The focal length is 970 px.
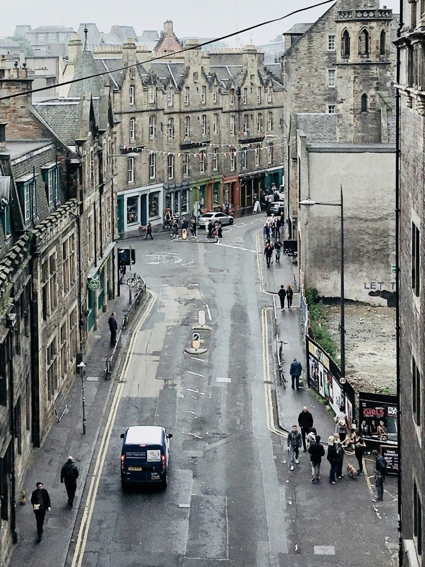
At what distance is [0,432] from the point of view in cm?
2596

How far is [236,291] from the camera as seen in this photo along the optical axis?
191 feet

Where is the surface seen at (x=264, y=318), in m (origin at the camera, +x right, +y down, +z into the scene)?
(2.67, 1.76, 52.07)

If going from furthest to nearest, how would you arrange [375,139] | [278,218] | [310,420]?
[278,218] > [375,139] > [310,420]

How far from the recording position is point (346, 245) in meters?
50.1

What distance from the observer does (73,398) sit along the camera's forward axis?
40.9 meters

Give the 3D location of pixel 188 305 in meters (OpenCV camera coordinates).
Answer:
(-1.39, 1.20, 54.95)

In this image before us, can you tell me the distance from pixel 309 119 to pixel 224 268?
1144 centimetres

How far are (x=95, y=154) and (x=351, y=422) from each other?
21.4 m

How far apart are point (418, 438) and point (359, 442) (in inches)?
498

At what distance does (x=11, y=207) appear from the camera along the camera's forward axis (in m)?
31.3

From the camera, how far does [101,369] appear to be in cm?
4399

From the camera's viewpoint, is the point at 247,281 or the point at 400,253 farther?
the point at 247,281

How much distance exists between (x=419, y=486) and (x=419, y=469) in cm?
38

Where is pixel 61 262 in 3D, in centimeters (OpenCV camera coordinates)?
(-625, -87, 4012)

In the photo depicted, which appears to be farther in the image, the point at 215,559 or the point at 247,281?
the point at 247,281

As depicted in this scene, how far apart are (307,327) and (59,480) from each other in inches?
653

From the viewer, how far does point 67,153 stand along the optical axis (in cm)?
4341

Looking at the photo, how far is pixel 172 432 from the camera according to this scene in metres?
36.1

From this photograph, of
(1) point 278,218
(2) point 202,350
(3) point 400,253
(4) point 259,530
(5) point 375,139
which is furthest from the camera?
(1) point 278,218

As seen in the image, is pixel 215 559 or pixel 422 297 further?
pixel 215 559

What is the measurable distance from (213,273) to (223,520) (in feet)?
115

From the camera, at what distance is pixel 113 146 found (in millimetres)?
58096
